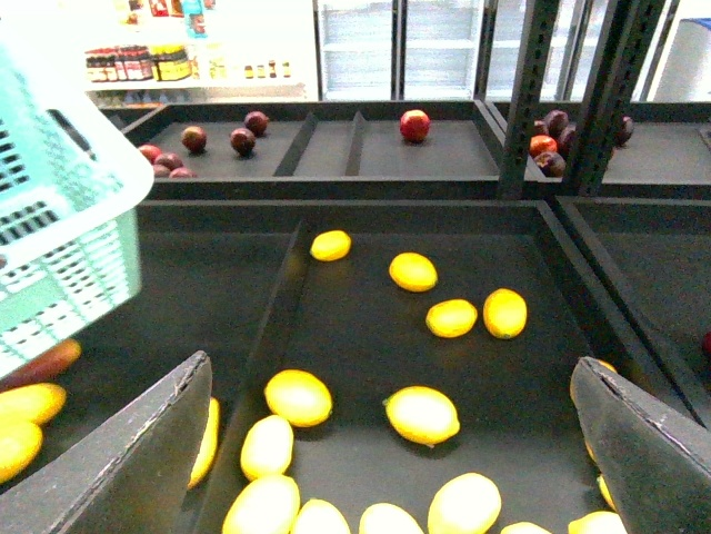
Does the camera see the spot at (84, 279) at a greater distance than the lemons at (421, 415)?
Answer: No.
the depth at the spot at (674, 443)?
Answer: Roughly 2.9 inches.
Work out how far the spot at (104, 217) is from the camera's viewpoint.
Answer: Roughly 16.0 inches.
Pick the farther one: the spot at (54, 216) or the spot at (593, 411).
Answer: The spot at (54, 216).
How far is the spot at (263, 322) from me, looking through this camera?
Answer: Roughly 24.4 inches.
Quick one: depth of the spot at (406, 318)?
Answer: Roughly 29.4 inches.
